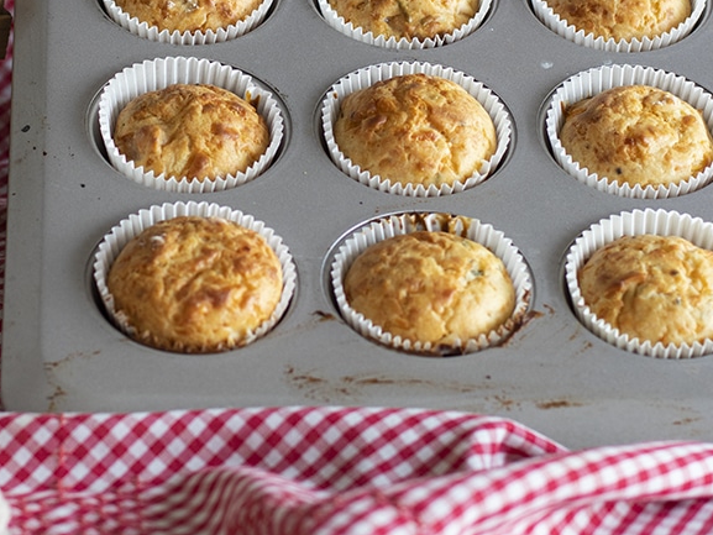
Operator: Quick one: depth of the baked muffin at pixel x=195, y=283? (in cm) Round it.
Robot: about 73 cm
Operator: Please tell me the depth of the point at x=580, y=146 as seen from the camera. (in cm) Round it.
Robot: about 79 cm
Operator: What is the depth value of the point at x=624, y=139? (in cm) Round it.
Robot: about 78 cm
Operator: depth from camera for the pleated paper liner at pixel x=192, y=211
(in cm) Round it.
Robot: about 76 cm
Operator: Range to the white paper cupcake liner at pixel x=430, y=225? (in cm) Round it.
Robot: about 76 cm
Operator: Work out how far the point at x=551, y=251 is from the camera's viewpoint. (in cm) Round it.
Robot: about 75 cm
Operator: What distance is the point at x=347, y=282 from the camera at? (in cm) Round it.
Robot: about 75 cm
